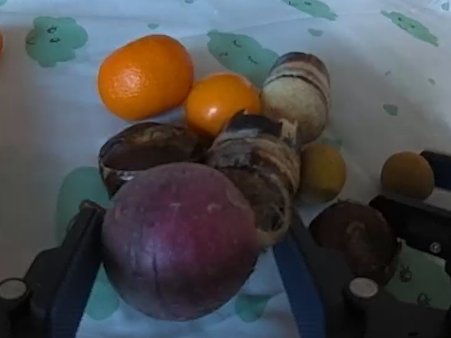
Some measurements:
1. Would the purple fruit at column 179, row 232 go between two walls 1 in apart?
no
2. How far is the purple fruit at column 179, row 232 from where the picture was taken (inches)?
around 3.6 in
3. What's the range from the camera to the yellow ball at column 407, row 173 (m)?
around 0.152 m
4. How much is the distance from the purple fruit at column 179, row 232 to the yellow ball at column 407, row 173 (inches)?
around 4.8 in
